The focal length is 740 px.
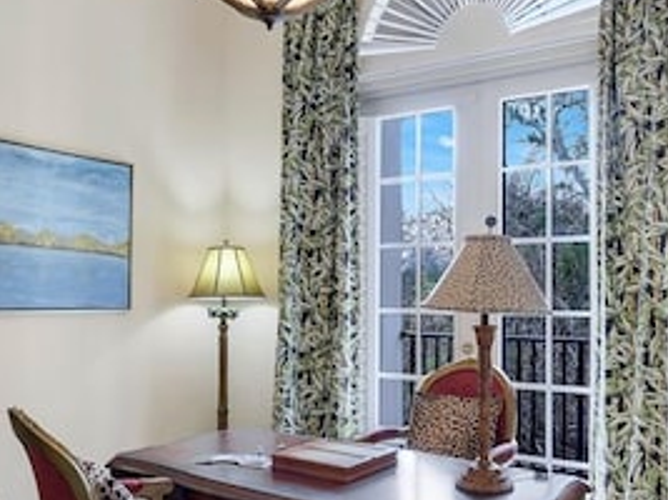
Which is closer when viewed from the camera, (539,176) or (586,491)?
(586,491)

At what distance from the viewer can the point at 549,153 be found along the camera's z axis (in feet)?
12.0

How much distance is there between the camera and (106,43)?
159 inches

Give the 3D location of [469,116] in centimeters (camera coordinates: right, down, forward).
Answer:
(71, -69, 390)

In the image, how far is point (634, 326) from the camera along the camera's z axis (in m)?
3.10

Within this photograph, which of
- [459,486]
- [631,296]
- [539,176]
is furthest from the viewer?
[539,176]

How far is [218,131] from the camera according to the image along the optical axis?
4.67m

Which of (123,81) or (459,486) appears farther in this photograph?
(123,81)

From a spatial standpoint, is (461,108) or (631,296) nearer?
(631,296)

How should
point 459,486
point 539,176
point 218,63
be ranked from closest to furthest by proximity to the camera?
1. point 459,486
2. point 539,176
3. point 218,63

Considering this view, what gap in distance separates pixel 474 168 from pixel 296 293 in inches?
46.3

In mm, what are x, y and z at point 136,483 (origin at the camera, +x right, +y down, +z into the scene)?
(-627, 749, 2334)

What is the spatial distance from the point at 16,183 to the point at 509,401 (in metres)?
2.45

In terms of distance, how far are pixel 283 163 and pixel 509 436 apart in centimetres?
207

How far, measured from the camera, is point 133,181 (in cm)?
412

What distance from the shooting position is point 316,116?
413 centimetres

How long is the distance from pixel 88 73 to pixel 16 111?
0.49 meters

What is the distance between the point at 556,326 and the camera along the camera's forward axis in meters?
3.59

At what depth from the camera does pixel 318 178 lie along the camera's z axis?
409 cm

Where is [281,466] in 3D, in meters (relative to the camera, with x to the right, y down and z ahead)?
(-0.17, 0.71, 2.37)

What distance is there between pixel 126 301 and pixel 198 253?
0.62m

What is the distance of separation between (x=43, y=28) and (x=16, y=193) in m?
0.84

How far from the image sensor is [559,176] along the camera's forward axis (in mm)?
3620
